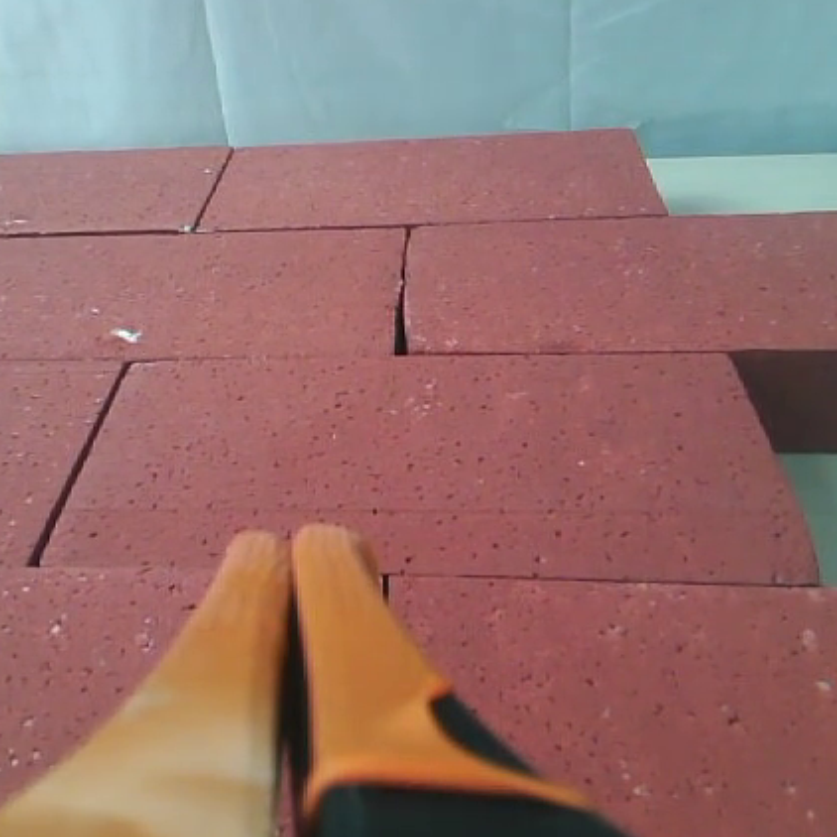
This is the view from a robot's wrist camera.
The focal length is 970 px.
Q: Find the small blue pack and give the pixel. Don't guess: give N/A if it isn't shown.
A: N/A
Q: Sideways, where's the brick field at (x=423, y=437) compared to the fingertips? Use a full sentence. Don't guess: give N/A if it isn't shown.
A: The left/right gap between the gripper fingers and the brick field at (x=423, y=437) measures 4.7 cm right.
